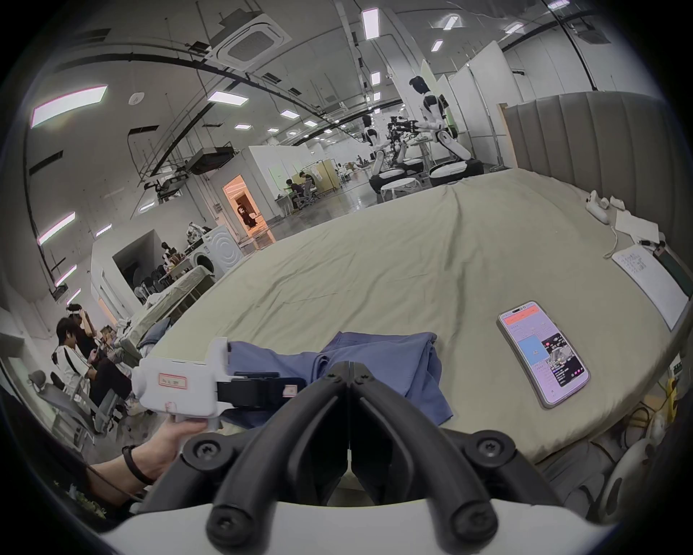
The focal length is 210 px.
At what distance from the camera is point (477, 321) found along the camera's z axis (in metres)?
0.253

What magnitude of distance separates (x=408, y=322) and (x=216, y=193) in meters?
9.249

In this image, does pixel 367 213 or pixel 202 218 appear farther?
pixel 202 218

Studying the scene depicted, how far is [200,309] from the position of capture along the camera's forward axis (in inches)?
33.70

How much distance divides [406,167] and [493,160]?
2081mm

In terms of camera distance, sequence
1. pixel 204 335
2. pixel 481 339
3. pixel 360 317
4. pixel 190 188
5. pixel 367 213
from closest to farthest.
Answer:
pixel 481 339 → pixel 360 317 → pixel 204 335 → pixel 367 213 → pixel 190 188

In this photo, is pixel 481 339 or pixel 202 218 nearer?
pixel 481 339

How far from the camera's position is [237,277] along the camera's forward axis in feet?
3.318

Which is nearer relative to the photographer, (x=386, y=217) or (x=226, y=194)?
(x=386, y=217)

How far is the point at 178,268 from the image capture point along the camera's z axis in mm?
2618

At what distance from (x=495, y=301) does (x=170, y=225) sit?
8.556 metres

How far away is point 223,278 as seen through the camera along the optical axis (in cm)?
117.3

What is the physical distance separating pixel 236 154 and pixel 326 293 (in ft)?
27.325

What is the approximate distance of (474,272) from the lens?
1.105 feet

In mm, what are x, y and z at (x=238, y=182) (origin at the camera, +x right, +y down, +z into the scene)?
(-4242, -3728, 6808)

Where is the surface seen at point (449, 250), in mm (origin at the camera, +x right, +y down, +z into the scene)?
(234, -61, 426)

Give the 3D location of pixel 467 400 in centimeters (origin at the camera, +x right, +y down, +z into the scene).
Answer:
(13.3, 13.6, 17.5)

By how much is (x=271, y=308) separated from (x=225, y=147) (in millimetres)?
8215

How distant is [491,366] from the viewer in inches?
7.53

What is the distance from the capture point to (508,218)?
0.426m

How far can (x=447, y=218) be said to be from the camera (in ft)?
1.899

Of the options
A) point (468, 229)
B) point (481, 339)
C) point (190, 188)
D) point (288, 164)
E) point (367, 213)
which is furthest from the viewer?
point (288, 164)

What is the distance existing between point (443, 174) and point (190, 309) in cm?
272.7
